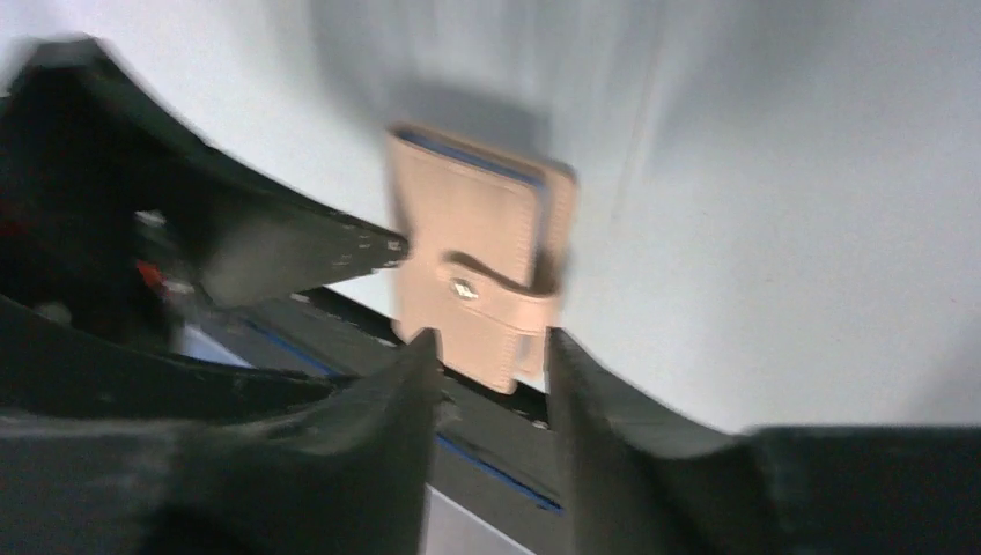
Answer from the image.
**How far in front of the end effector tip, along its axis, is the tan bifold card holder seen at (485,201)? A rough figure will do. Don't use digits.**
Two inches.

